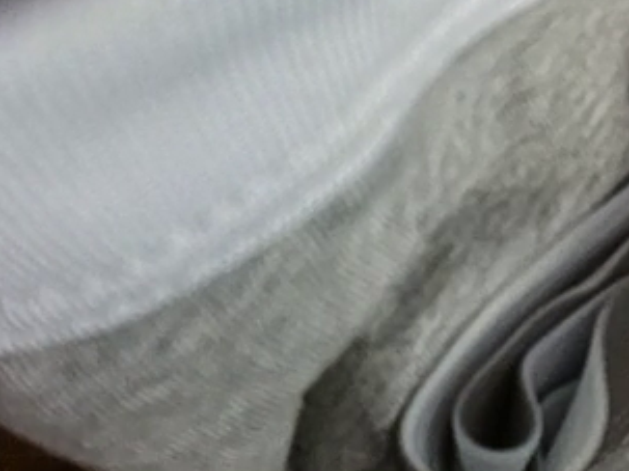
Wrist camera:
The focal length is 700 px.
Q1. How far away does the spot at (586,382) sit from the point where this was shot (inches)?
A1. Somewhere near 3 inches.

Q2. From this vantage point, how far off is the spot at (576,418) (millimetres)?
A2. 79 millimetres or so.

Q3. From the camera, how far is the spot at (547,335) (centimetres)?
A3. It's roughly 8 centimetres from the lens.

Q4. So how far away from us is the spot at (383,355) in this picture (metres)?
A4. About 0.08 metres.

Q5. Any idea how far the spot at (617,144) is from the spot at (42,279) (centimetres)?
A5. It's about 7 centimetres.

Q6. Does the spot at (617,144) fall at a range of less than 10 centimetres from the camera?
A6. yep

